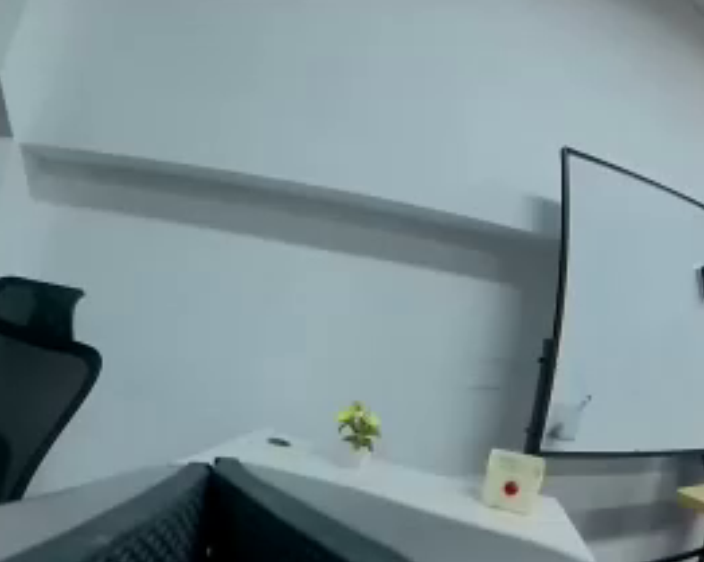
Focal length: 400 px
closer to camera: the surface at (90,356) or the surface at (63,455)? The surface at (90,356) is closer.
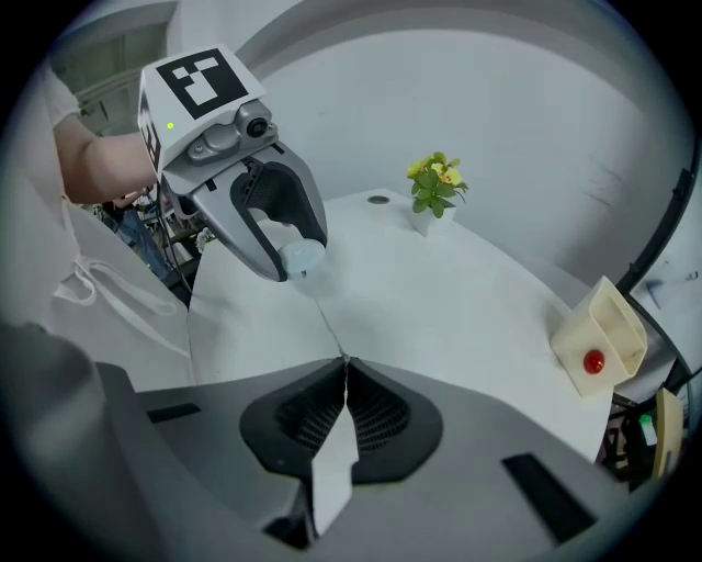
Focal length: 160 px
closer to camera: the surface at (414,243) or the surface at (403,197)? The surface at (414,243) is closer.
